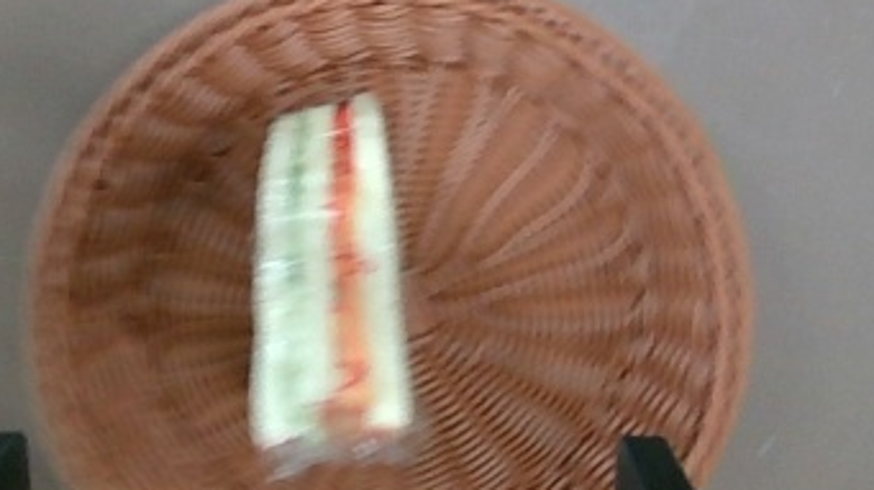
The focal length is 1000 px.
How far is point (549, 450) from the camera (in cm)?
45.2
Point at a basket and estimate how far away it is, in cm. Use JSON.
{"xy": [577, 142], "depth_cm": 43.5}
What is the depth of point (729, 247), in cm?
40.1
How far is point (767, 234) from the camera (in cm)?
45.8
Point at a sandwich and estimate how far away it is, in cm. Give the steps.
Position in the image: (331, 280)
Edges: (251, 291), (402, 277)
Span in the image = sqrt((402 - 251)^2 + (291 - 277)^2) = 152 px
True span: about 5.4 cm
Distance = focal length * true span / span in the image = 1000 * 5.4 / 152 = 35.5 cm
